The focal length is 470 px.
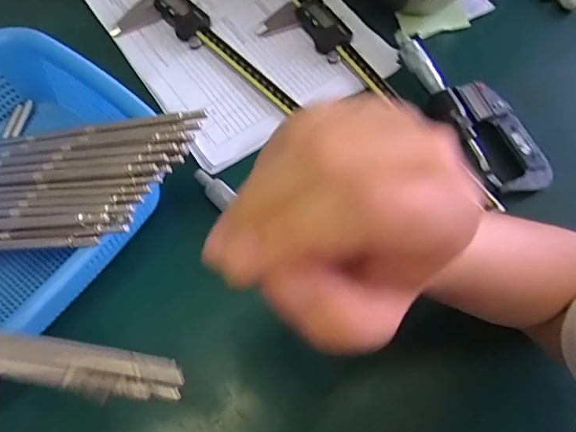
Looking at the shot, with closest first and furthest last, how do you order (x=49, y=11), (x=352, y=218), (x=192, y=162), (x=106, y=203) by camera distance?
(x=352, y=218), (x=106, y=203), (x=192, y=162), (x=49, y=11)

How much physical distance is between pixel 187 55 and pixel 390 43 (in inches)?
7.65

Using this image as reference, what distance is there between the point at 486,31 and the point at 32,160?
0.46m

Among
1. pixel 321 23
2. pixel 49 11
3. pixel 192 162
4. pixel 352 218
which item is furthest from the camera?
pixel 49 11

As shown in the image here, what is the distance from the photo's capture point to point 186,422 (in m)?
0.32

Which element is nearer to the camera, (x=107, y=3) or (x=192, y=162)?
(x=192, y=162)

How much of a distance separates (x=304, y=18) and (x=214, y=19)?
90 millimetres

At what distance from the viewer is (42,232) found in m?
0.30

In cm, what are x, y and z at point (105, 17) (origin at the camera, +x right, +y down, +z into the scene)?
(-18.3, -19.6, 46.2)

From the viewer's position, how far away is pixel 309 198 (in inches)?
5.07

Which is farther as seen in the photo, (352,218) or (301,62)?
(301,62)

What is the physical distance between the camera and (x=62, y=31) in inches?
26.46

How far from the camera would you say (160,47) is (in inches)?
17.94

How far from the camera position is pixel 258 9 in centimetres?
47.9

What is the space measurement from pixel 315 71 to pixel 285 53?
0.04m

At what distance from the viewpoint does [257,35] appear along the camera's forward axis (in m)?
0.47

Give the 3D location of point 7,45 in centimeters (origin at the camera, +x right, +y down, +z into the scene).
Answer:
(-22.7, -13.7, 36.4)

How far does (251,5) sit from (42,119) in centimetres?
23.4

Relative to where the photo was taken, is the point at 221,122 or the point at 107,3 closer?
the point at 221,122

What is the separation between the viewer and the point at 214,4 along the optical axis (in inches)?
18.86

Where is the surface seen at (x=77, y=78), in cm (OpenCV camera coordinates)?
(-17.0, -10.9, 36.6)

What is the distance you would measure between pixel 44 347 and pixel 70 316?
0.17 metres

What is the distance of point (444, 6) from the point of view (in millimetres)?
475
